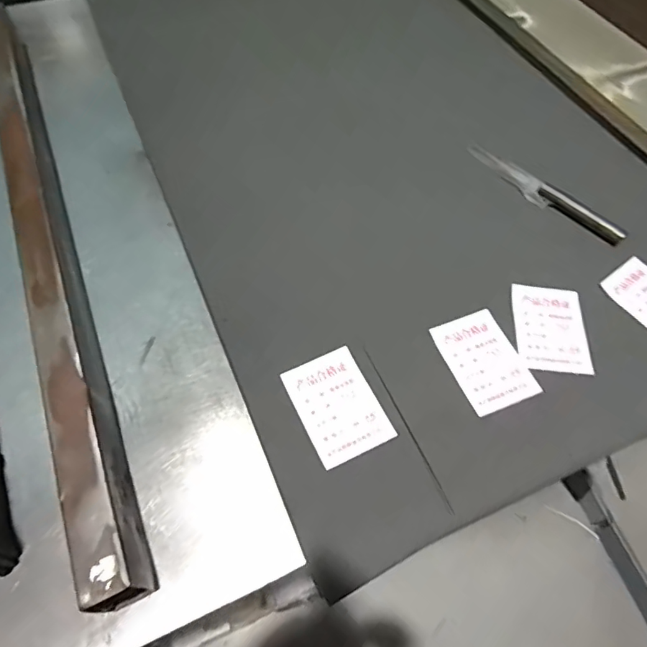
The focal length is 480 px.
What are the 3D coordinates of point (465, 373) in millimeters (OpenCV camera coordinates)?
(147, 51, 492)

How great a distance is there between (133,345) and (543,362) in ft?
1.511

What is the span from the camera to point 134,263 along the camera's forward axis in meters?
0.625

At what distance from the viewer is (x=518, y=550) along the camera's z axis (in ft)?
4.172

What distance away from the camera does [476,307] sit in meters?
0.533

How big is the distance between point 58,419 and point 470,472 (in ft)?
1.243

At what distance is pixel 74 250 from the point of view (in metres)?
0.618

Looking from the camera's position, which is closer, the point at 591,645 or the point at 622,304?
the point at 622,304

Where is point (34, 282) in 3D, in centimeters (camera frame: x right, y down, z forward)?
(-31.0, -4.4, 51.5)

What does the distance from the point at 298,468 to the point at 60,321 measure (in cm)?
28.0

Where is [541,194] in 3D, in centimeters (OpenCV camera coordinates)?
(28.5, -16.9, 62.3)

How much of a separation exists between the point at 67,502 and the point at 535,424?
1.402 feet

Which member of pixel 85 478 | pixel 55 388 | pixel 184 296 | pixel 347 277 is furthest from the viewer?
pixel 184 296

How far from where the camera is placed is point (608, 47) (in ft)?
3.035

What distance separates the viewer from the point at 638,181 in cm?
65.5

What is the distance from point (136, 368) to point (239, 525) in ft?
0.698

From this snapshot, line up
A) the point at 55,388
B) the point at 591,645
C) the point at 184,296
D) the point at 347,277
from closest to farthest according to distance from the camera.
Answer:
the point at 55,388 < the point at 347,277 < the point at 184,296 < the point at 591,645

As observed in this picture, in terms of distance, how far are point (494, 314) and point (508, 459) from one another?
163 millimetres

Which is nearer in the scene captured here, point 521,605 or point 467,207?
point 467,207

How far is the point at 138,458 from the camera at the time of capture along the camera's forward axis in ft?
1.626

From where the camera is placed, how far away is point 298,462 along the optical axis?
1.451 ft

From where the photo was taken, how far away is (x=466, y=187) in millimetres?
520

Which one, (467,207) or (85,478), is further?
(467,207)
